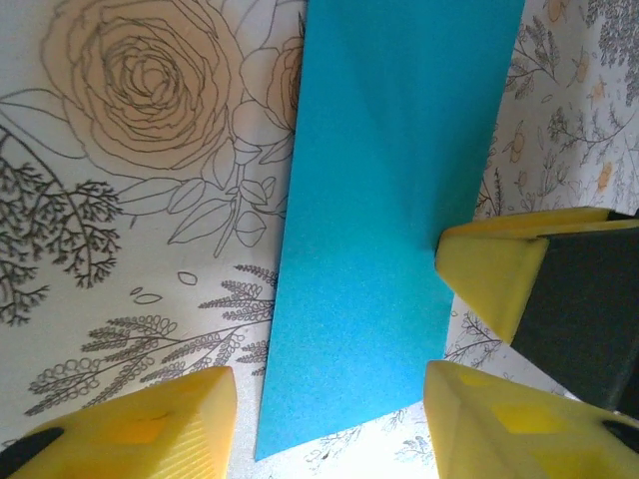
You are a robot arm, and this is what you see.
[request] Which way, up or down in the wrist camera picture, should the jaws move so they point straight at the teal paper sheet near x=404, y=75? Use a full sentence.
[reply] The gripper, to aim squarely at the teal paper sheet, must move in the image up.
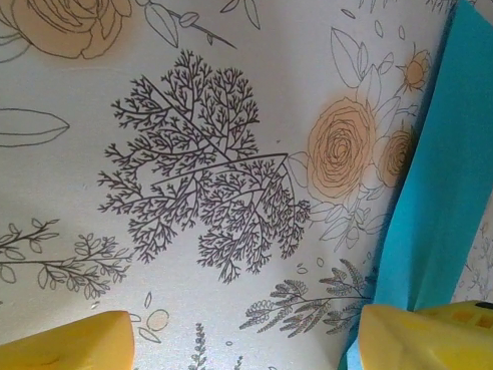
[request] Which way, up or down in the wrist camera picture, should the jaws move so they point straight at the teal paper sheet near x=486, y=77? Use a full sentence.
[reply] The gripper, to aim squarely at the teal paper sheet, must move in the image up.
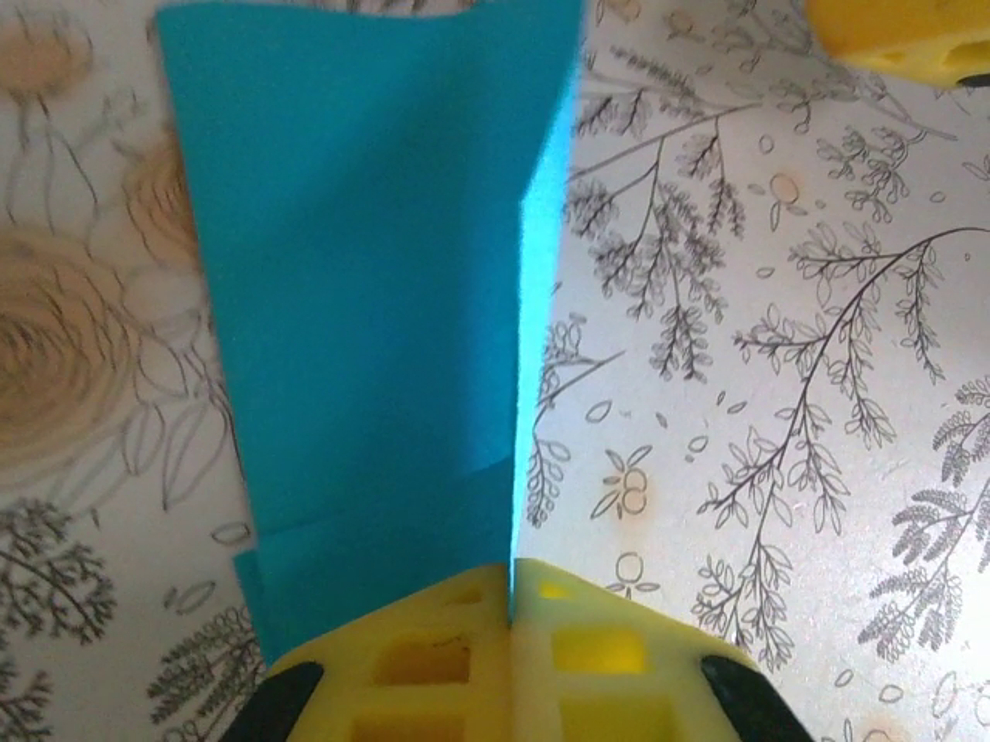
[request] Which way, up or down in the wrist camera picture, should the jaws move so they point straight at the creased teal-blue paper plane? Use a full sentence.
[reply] The gripper, to aim squarely at the creased teal-blue paper plane, must move in the image up.
